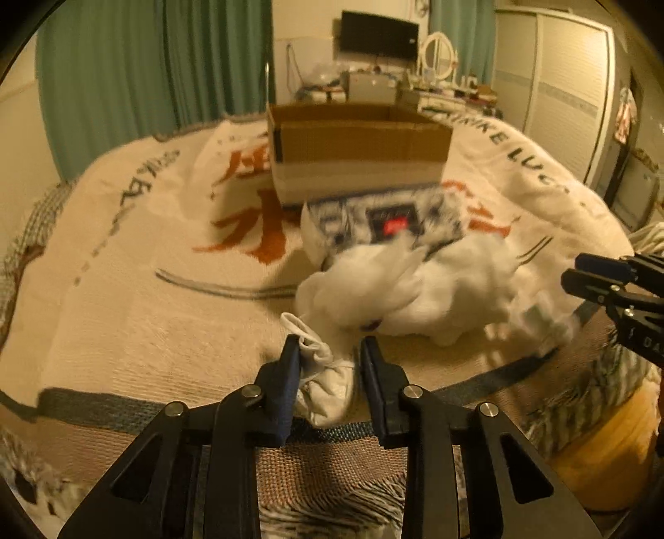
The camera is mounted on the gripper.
Depth-wise, which is further back, the surface at [222, 466] or the small white sock at pixel [325, 373]? Use a full sentence.
Of the surface at [222, 466] and the small white sock at pixel [325, 373], the more distant from the viewpoint is the small white sock at pixel [325, 373].

Depth-wise, which is further back, the surface at [494, 264] or the surface at [520, 121]? Use a full sentence.
Of the surface at [494, 264] and the surface at [520, 121], the more distant from the viewpoint is the surface at [520, 121].

Depth-wise, which is further back, the surface at [378, 243] or the surface at [211, 261]? Use a full sentence.
Of the surface at [378, 243] and the surface at [211, 261], the more distant from the viewpoint is the surface at [211, 261].

Depth-wise, which is further back, the surface at [450, 281] or the surface at [489, 122]? Use a full sentence.
Of the surface at [450, 281] and the surface at [489, 122], the more distant from the viewpoint is the surface at [489, 122].

What is the direct line distance between the surface at [520, 121] and the small white sock at pixel [325, 373]? Use a full sentence.
The 3D distance between the surface at [520, 121] and the small white sock at pixel [325, 373] comes to 2868 mm.

